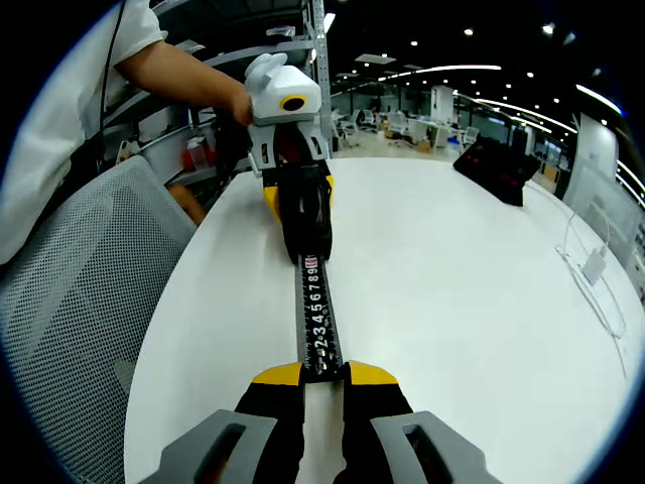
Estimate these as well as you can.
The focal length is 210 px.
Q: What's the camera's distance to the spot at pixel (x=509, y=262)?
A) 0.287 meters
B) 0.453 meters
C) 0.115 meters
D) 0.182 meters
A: D
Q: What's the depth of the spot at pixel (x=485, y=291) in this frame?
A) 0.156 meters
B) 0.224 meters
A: A
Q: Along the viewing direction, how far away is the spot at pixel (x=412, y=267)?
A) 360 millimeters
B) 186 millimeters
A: B
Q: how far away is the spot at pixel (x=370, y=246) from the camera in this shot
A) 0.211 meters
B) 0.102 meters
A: A
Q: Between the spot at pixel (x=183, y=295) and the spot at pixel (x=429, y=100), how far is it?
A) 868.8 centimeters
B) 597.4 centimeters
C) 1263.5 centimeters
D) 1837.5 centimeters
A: B
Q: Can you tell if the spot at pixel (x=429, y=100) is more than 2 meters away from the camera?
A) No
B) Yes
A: B
